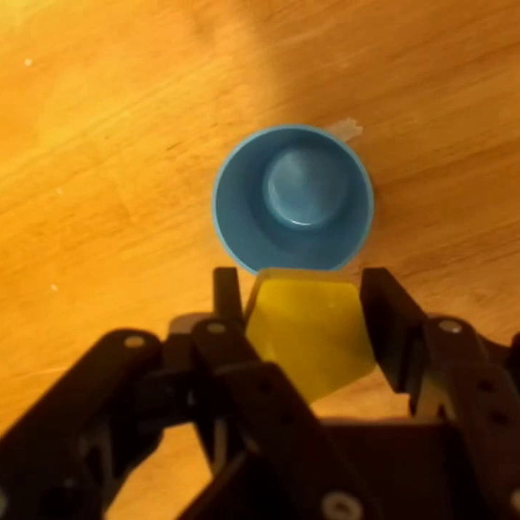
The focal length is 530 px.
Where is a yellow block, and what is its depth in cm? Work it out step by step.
Location: (311, 339)
Edge pixels: (292, 270), (322, 398)
Size in pixels = √((322 − 292)² + (398 − 270)²) = 131 px
Physical size ≈ 3.8 cm
Depth = focal length × physical size ÷ size in pixels = 530 × 3.8 ÷ 131 = 15.4 cm
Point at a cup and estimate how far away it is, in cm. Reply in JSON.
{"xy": [294, 198], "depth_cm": 33.7}
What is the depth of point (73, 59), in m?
0.38
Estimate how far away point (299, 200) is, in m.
0.34
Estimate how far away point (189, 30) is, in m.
0.35
